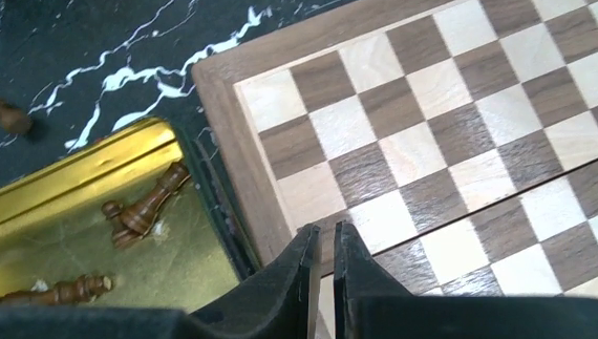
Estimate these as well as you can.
If I drew a straight line from the board at pixel <230, 165> to the surface at <582, 54>, how long would it be?
Options: 65 inches | 9 inches | 17 inches | 33 inches

9 inches

Now determine: the gold tray at pixel <29, 228> or the surface at <562, 129>, which is farther from the camera?
Options: the surface at <562, 129> | the gold tray at pixel <29, 228>

the gold tray at pixel <29, 228>

how far the gold tray at pixel <29, 228> from the surface at <571, 210>
Options: 12 inches | 19 inches

12 inches

Which one is closer to the lens, the surface at <571, 210> or the surface at <156, 184>, in this image?
Options: the surface at <571, 210> | the surface at <156, 184>

the surface at <571, 210>

Tell me the distance from the viewpoint to the board at pixel <230, 165>.
Options: 5 inches | 10 inches

10 inches

What is the distance between the camera and the surface at <582, 54>?
Options: 47 inches | 10 inches | 22 inches

10 inches

Check the photo: how much farther is the surface at <256, 34> than the surface at <226, 242>?
Options: 8 inches | 3 inches | 5 inches | 2 inches

3 inches

